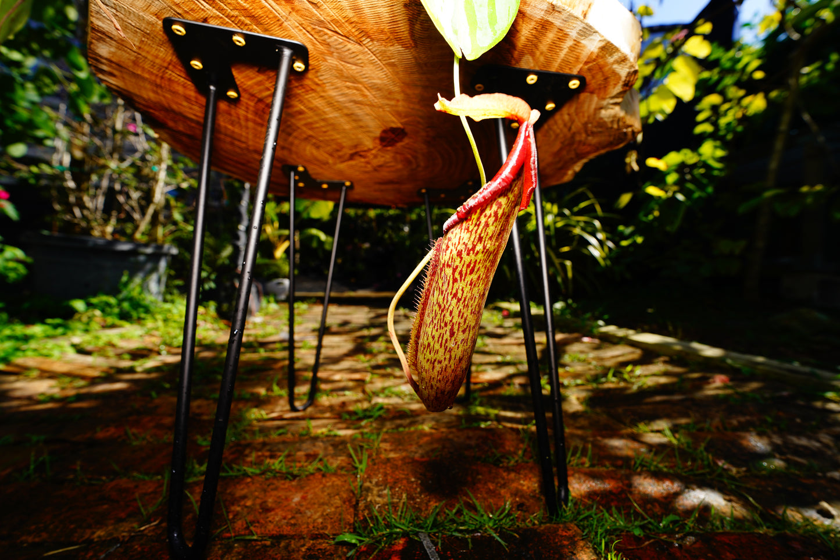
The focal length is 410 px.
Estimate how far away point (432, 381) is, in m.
0.293
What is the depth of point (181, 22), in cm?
30.3
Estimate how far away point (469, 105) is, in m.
0.265
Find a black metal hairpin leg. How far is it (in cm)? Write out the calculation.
Location: (235, 332)
Endpoints: (181, 555), (281, 50)
Size in pixels = √((281 - 181)² + (555 - 50)²) = 515 px
Physical size ≈ 42.1 cm
Distance = focal length × physical size / size in pixels = 410 × 42.1 / 515 = 33.5 cm
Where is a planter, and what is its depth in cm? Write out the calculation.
Location: (94, 264)
Endpoints: (32, 262), (166, 266)
Size in pixels = √((166 - 32)² + (266 - 262)²) = 134 px
Physical size ≈ 54.7 cm
Distance = focal length × physical size / size in pixels = 410 × 54.7 / 134 = 167.4 cm
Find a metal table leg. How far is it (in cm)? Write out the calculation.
Location: (325, 301)
Endpoints: (293, 171), (300, 410)
Size in pixels = √((300 - 293)² + (410 - 171)²) = 239 px
Physical size ≈ 37.2 cm
Distance = focal length × physical size / size in pixels = 410 × 37.2 / 239 = 63.8 cm
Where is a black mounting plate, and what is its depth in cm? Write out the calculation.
Location: (227, 51)
Endpoints: (173, 46), (307, 61)
Size in pixels = √((307 - 173)² + (61 - 46)²) = 135 px
Physical size ≈ 11.1 cm
Distance = focal length × physical size / size in pixels = 410 × 11.1 / 135 = 33.7 cm
